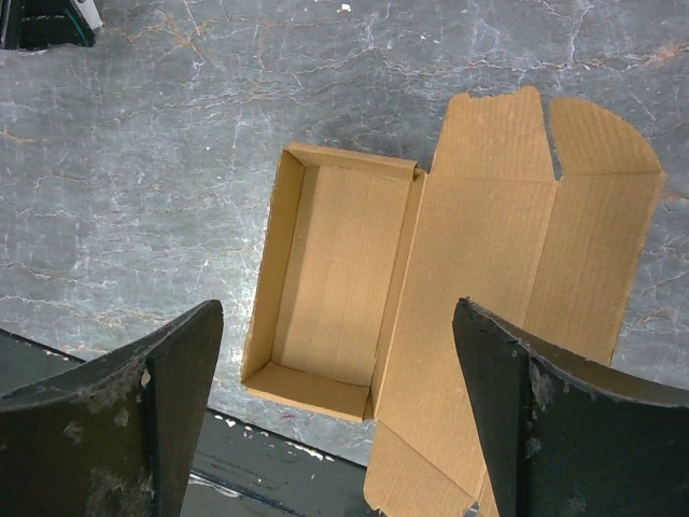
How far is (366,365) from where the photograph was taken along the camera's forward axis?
34.3 cm

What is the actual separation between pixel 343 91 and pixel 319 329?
0.19 meters

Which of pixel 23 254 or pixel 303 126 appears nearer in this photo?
pixel 303 126

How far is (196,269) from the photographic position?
1.187 ft

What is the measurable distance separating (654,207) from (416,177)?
0.16 metres

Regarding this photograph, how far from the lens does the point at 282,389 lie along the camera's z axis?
31.2cm

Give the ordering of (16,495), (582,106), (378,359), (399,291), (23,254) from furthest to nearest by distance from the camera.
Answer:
(23,254) > (378,359) > (399,291) > (582,106) > (16,495)

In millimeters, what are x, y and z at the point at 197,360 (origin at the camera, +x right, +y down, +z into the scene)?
(-43, 30, 124)

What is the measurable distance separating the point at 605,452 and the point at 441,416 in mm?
193

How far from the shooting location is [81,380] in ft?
0.27

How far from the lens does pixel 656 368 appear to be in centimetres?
30.9

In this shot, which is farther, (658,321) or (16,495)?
(658,321)

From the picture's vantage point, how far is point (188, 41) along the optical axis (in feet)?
1.13

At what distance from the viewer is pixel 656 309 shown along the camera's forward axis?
306mm

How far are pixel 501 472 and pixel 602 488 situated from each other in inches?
1.71

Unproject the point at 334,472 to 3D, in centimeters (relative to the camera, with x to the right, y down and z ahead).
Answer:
(-0.7, 18.1, 35.6)

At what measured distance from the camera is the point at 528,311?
21.1 centimetres

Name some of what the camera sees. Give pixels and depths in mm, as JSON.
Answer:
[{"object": "lid panel", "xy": [506, 259], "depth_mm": 223}, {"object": "tray", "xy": [335, 285], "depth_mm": 342}]
